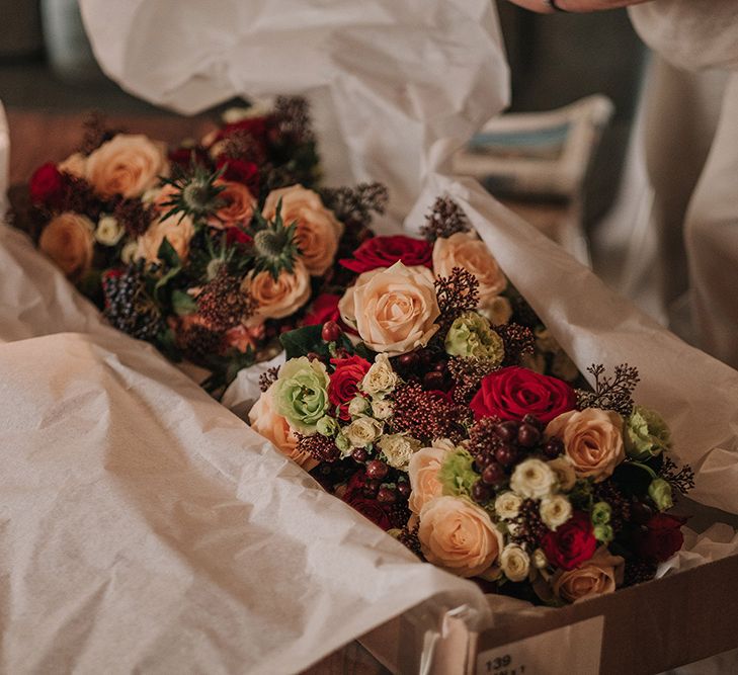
At full length, the red rose seen at (x=521, y=396) measures close to 6.1 cm.
To grasp the small white flower seen at (x=399, y=449), the gripper must open about 2.4 cm.
The actual length of the pale green bloom seen at (x=302, y=394) is close to 4.8 cm.
From the image, the width of the peach rose bloom seen at (x=393, y=308) is estimated at 6.3 cm.
